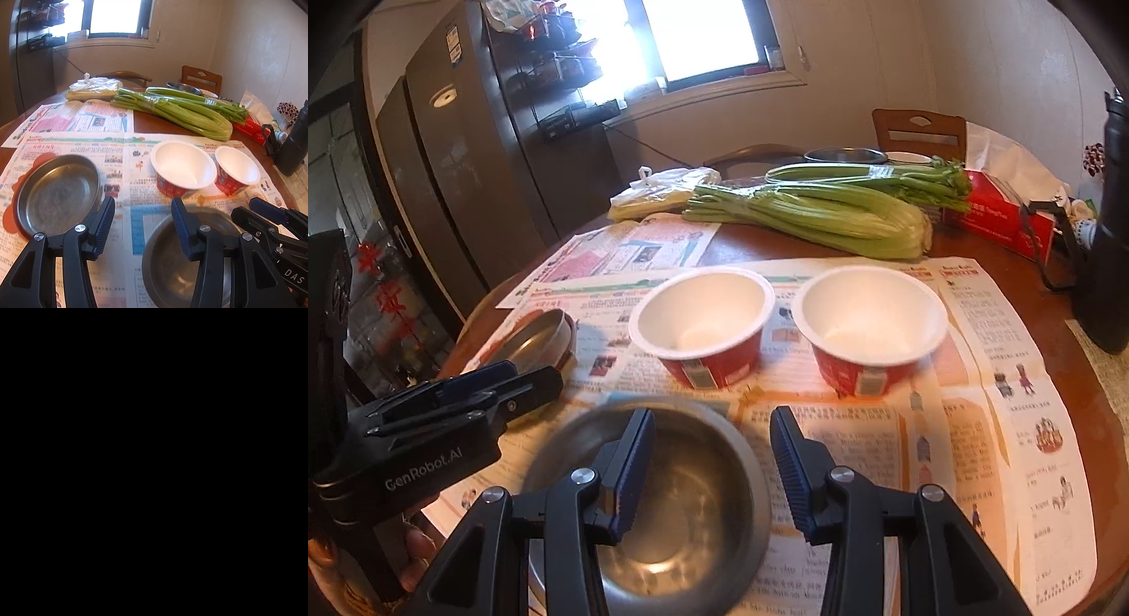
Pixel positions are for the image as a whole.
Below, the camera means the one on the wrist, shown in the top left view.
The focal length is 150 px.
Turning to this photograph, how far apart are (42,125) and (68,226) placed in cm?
33.0

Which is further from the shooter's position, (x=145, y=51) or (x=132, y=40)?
(x=145, y=51)

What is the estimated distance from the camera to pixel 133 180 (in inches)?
9.57

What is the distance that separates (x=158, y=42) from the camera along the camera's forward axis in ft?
3.414

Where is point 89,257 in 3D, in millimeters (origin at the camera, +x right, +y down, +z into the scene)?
(-34, 55, 58)

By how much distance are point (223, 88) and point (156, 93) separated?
956 millimetres

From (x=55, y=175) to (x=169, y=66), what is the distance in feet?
4.526

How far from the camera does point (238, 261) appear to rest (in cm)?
5.2

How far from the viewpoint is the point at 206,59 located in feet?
4.007

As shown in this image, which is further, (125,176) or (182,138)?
(182,138)

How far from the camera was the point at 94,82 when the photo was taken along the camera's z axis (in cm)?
48.8

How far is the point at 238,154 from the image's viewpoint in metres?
0.284

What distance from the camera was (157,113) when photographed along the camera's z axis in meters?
0.432

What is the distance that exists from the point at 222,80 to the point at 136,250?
1.451m

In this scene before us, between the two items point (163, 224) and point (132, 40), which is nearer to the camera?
point (163, 224)

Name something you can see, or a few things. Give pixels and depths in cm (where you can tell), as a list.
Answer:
- steel bowl (175, 263): 14.6 cm
- black flask (301, 137)
- steel plate (57, 190): 17.7 cm
- chair (202, 78): 114.4 cm
- orange plate (11, 217)
- plastic bag (95, 87): 46.7 cm

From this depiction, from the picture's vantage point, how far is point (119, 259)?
14.1 centimetres

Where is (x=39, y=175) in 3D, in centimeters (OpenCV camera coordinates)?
(-18.5, 3.2, 18.1)
